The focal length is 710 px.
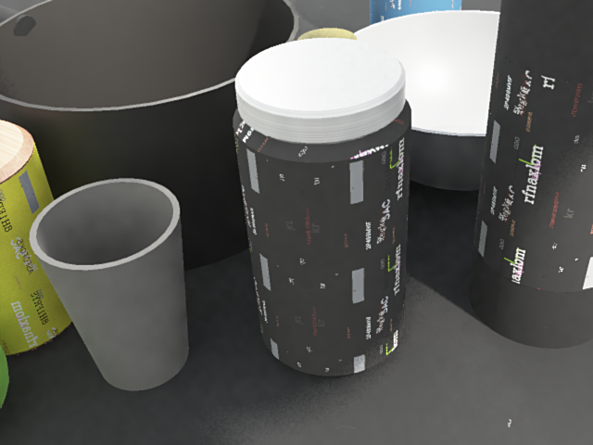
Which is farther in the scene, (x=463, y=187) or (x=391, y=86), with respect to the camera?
(x=463, y=187)

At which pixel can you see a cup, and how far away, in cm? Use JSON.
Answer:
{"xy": [126, 292], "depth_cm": 31.2}

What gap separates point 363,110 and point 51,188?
0.701 ft

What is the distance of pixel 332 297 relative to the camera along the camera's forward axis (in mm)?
321

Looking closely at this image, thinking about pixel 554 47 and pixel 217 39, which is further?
pixel 217 39

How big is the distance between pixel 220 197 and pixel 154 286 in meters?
0.10

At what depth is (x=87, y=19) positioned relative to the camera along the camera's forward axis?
1.692 ft

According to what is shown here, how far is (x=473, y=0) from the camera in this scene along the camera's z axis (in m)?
0.74

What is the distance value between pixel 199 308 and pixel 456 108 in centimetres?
26.8

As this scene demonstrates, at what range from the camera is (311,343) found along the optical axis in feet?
1.12

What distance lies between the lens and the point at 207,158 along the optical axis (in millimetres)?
392

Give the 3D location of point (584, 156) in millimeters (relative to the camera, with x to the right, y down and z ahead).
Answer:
(120, -28, 296)

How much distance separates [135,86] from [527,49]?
0.35 m

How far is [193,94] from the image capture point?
368 millimetres

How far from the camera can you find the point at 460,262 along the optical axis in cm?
42.4

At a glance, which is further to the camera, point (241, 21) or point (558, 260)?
point (241, 21)

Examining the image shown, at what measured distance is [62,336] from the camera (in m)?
0.40

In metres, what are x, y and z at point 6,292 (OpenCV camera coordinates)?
(-0.146, 0.035, 0.358)

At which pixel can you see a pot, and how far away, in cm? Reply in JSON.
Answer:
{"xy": [135, 71], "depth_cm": 55.2}
